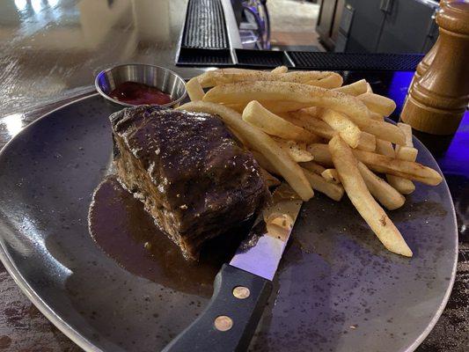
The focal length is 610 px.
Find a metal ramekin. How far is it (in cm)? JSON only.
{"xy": [143, 77], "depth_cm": 44.6}
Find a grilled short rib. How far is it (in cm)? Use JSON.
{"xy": [186, 172], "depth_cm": 32.2}
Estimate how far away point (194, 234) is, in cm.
32.0
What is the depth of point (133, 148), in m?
0.334
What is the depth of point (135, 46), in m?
0.601
